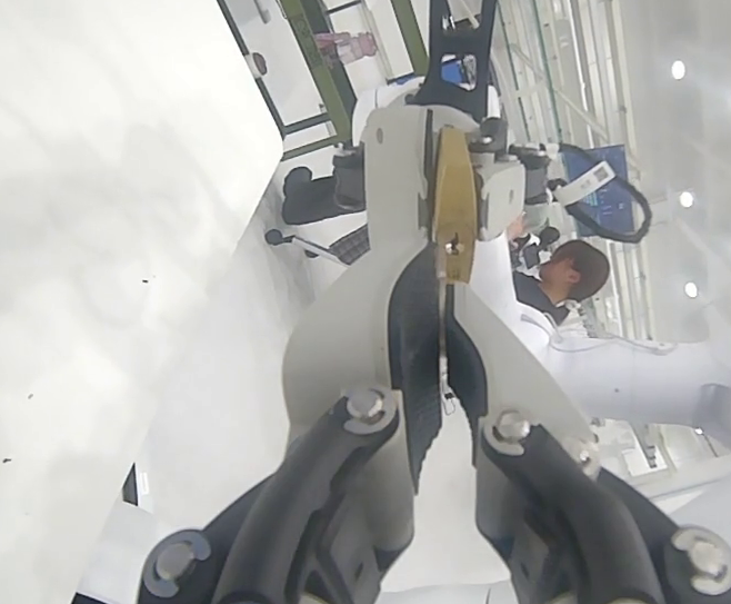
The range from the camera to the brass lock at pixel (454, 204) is 15.2 cm.
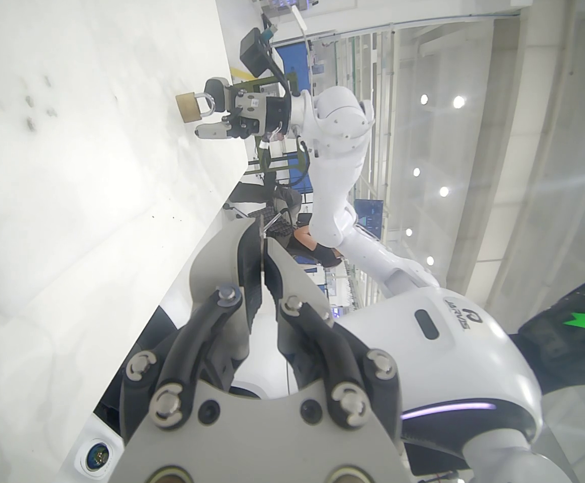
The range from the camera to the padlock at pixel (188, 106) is 39.5 cm.
